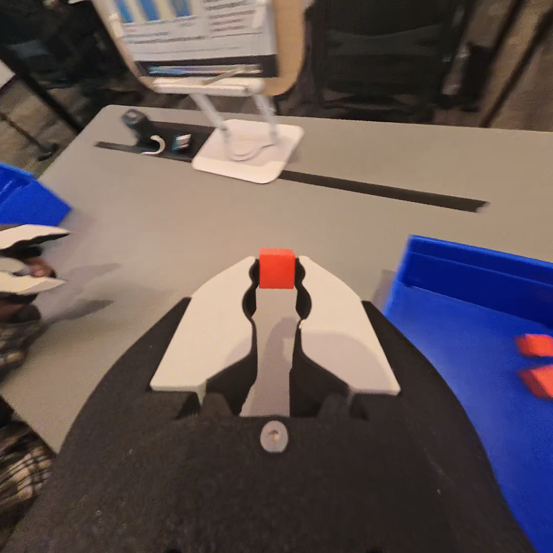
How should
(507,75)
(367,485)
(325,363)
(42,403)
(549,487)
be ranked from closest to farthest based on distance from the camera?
1. (367,485)
2. (325,363)
3. (549,487)
4. (42,403)
5. (507,75)

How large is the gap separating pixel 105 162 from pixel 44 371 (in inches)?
21.18

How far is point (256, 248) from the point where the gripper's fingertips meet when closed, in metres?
0.279

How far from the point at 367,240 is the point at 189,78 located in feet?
1.286

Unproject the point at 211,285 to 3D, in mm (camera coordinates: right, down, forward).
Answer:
(-28, 4, 101)

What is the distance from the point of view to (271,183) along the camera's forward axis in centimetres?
47.0

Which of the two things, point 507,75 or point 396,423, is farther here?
point 507,75

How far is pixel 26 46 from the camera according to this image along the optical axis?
1685 millimetres

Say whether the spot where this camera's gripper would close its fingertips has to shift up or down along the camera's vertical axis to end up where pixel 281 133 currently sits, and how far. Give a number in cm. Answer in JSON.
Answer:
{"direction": "up", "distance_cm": 30.7}

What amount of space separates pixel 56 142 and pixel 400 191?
342.2 cm

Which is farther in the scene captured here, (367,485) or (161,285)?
(161,285)

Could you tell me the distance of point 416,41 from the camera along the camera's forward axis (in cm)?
82.0

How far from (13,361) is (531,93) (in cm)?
238.7

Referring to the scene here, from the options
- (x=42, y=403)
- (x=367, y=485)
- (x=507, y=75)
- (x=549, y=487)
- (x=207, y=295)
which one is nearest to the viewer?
(x=367, y=485)

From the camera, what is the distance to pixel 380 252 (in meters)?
0.361

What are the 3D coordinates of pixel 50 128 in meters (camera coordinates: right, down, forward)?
(-2.497, -1.636, 2.567)

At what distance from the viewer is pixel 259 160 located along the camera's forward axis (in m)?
0.498

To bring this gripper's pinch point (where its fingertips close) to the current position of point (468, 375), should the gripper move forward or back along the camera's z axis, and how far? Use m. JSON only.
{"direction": "forward", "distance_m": 0.130}

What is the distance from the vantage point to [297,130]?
0.506 meters

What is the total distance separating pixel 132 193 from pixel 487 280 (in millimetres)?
688

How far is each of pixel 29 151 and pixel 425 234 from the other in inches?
149.23

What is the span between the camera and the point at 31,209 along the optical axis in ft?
1.710

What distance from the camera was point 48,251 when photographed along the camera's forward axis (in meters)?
0.548

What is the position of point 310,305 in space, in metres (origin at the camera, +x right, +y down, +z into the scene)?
(0.014, 0.012, 0.091)

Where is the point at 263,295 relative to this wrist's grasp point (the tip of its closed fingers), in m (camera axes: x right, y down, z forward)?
(-0.021, 0.039, 0.235)

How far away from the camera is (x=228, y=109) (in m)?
1.916

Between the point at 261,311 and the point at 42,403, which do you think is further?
the point at 42,403
